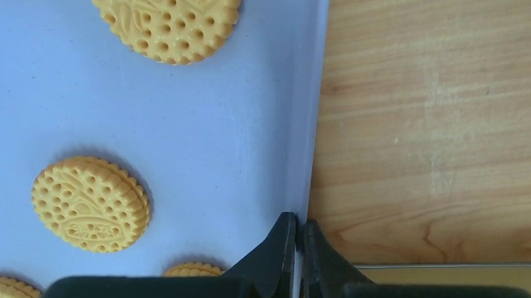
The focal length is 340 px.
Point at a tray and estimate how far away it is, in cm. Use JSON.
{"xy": [204, 125], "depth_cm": 13.2}
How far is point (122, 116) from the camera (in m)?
0.133
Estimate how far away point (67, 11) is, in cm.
11.5
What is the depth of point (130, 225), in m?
0.148
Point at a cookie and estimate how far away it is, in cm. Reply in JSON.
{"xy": [172, 24], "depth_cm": 10.8}
